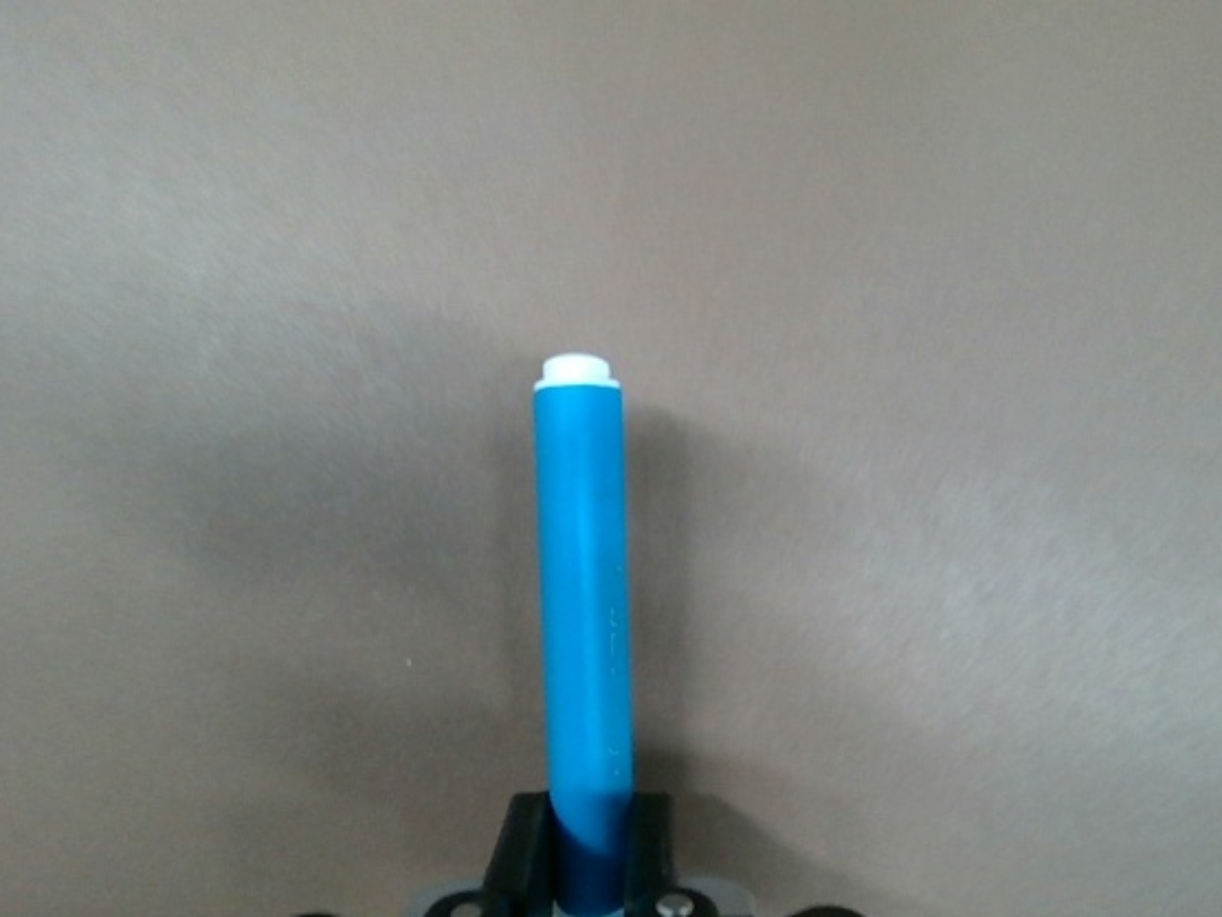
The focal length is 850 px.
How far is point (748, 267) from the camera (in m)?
0.168
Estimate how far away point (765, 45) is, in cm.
16.8
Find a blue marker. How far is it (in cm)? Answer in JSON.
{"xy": [581, 460], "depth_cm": 14.0}
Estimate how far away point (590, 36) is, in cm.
17.1
